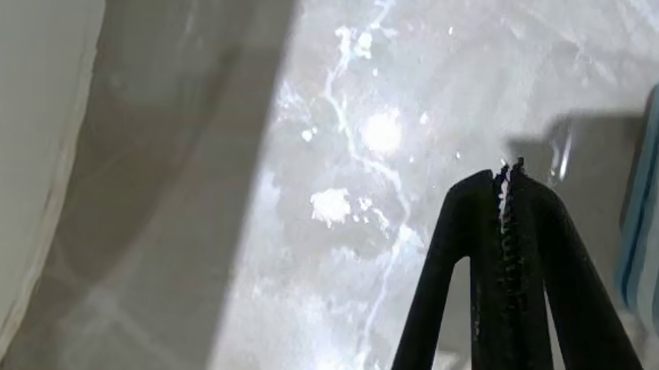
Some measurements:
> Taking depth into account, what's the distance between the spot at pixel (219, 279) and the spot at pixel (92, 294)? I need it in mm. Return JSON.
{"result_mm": 61}
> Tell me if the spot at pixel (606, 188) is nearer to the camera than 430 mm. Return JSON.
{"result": true}
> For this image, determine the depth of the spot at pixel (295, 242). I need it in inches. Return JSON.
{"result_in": 12.9}
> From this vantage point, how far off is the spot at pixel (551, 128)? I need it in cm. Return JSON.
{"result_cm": 30.2}
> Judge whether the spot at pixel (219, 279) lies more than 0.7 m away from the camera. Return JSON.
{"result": false}
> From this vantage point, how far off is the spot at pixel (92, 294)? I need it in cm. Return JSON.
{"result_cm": 34.8}
